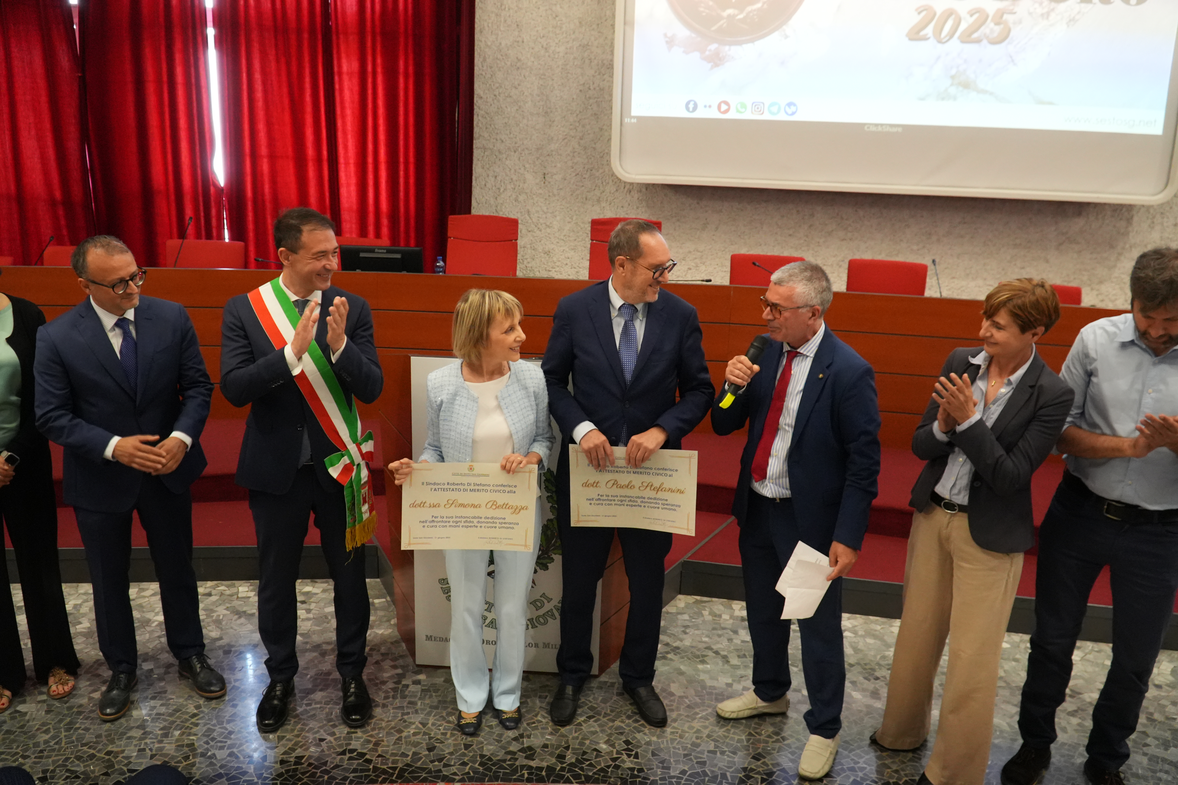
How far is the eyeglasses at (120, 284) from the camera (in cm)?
288.0
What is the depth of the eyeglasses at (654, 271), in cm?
293.2
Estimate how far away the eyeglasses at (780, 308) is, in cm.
288.3
